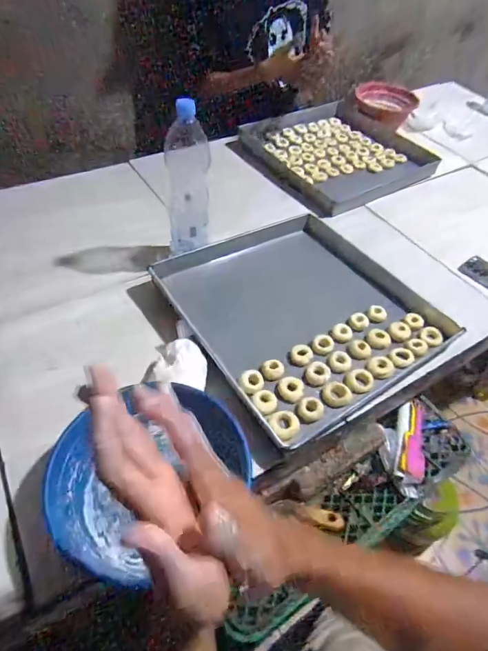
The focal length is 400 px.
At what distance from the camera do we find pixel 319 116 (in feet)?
4.640

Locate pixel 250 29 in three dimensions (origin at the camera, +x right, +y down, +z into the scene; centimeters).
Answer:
(2.0, -91.2, 122.5)

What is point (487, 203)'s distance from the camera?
4.631 ft

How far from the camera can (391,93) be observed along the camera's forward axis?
1495mm

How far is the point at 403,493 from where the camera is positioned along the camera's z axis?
765 millimetres

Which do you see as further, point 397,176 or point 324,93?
point 324,93

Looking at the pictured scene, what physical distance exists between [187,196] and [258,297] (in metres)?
0.310

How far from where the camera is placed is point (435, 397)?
68.93 inches

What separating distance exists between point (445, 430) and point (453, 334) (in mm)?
221

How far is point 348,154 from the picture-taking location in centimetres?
130.3

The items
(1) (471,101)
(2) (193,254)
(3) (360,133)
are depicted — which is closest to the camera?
(2) (193,254)

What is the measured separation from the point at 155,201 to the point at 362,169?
71.7cm

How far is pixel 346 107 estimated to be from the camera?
56.46 inches

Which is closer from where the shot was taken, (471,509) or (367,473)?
(367,473)

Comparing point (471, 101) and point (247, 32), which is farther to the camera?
point (471, 101)

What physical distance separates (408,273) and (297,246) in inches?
13.59

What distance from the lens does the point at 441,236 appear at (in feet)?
5.432

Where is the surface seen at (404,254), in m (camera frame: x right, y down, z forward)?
(0.447, -0.197, 1.110)

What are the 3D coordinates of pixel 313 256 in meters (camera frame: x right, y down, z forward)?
(0.175, -0.173, 0.997)

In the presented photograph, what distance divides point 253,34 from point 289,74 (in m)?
0.159

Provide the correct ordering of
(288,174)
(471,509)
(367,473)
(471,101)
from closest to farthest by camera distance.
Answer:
(367,473) → (288,174) → (471,509) → (471,101)

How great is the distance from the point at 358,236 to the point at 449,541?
1.161 m

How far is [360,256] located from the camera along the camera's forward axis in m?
0.933
